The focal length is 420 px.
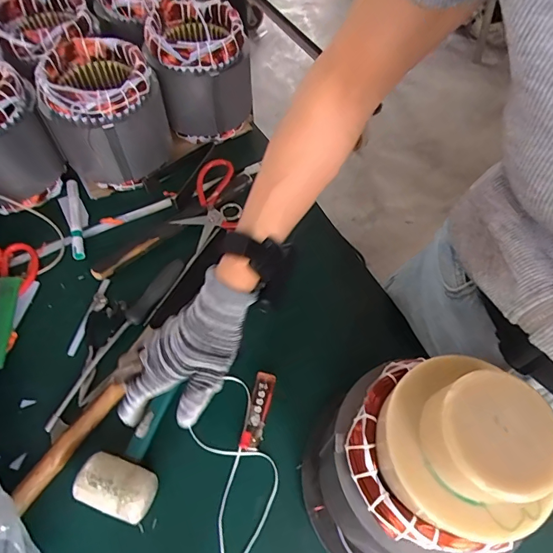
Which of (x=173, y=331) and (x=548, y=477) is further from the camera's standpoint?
(x=173, y=331)

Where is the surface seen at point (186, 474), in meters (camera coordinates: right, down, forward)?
(-0.096, 0.210, 0.443)

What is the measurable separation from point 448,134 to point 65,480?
1.810 metres

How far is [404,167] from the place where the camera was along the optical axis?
1698mm

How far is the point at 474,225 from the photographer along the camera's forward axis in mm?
342

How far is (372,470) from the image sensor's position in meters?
0.299

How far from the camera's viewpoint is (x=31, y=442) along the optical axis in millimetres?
459

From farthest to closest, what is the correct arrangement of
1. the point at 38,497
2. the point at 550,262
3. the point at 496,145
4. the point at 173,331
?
the point at 496,145
the point at 38,497
the point at 173,331
the point at 550,262

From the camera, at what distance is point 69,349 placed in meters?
0.508

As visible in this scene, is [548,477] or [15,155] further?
[15,155]

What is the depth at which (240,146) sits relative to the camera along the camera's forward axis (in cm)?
70.7

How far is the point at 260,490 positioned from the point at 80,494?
17.6 centimetres

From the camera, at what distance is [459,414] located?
243mm

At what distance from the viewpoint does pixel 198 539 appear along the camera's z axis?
42.2 cm

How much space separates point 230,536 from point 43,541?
182 mm

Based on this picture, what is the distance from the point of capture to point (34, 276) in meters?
0.553

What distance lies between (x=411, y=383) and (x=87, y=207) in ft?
1.688

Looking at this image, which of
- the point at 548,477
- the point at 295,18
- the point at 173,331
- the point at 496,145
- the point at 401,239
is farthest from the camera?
the point at 295,18

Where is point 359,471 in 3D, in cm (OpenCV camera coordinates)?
(6.1, 14.3, 30.6)

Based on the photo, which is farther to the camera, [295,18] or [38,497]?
[295,18]

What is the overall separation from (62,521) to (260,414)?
0.221 m

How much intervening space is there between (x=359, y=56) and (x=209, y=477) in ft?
1.409

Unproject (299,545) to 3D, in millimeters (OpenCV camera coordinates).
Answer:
(23, 265, 411)
